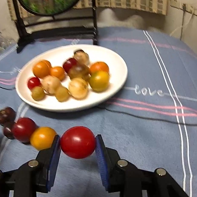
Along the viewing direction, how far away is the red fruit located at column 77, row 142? 10.3 cm, roughly.
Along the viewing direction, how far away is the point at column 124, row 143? 18.5 cm, roughly.
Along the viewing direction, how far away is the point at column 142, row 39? 47.5 cm, roughly.
